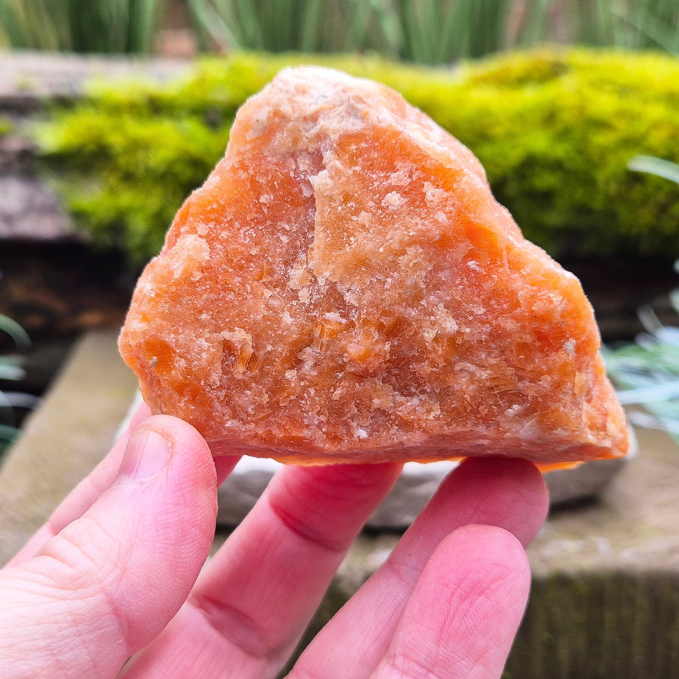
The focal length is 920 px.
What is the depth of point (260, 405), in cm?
17.8
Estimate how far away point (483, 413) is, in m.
0.18
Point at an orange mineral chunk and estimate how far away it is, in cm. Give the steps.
Location: (365, 298)
Endpoints: (174, 220), (623, 413)
Apparent size = sqrt((623 - 174)^2 + (413 - 220)^2) = 489 px
Physical size ≈ 9.3 cm
Depth = focal length * physical size / apparent size = 920 * 9.3 / 489 = 17.5 cm
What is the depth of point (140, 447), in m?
0.17
